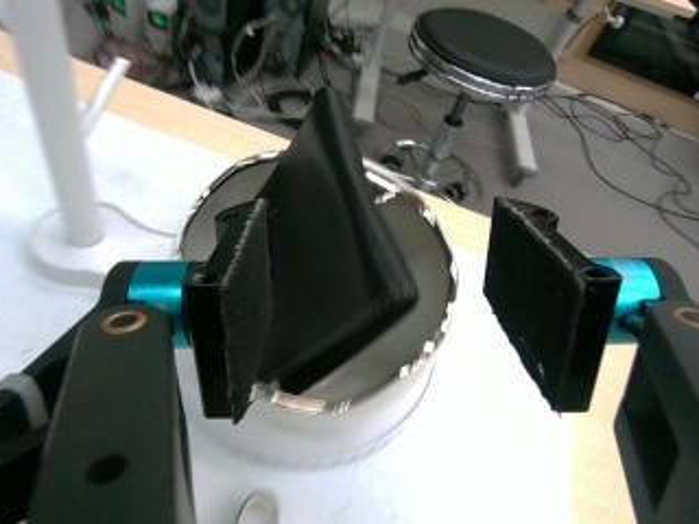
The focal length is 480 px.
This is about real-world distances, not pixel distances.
range pixel (374, 114) to pixel (555, 123): 89.8 cm
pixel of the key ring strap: no key ring strap in view
pixel (545, 143) camera range: 192.2 cm
range to the white dish at (394, 407): 26.4 cm
